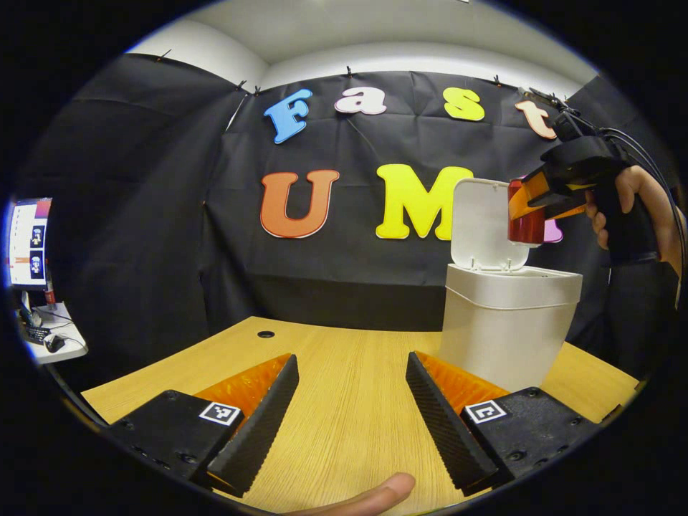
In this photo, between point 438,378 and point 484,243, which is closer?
point 438,378

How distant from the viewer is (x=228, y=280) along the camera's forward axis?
2.494ft

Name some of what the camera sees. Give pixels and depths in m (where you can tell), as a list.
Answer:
- white bin (505, 322): 0.205 m
- can (528, 221)

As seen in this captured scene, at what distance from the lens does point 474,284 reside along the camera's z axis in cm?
24.2

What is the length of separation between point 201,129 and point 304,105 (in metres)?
0.444

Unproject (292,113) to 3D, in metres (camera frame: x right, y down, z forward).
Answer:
(-0.225, -0.689, 0.769)

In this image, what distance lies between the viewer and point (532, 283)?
0.626ft

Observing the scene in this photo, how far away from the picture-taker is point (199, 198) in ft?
2.345

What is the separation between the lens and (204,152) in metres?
0.688

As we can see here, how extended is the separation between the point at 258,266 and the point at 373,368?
0.518 metres

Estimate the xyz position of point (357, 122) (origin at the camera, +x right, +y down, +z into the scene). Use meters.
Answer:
(0.045, -0.596, 0.741)

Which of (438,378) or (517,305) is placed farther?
(517,305)

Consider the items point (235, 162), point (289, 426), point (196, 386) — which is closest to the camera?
point (289, 426)

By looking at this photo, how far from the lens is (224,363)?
0.404m

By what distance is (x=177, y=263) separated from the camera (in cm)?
65.0

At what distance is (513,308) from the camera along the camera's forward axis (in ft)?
0.656

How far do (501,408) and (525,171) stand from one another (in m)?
0.952

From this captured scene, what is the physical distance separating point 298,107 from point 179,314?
104.2 centimetres
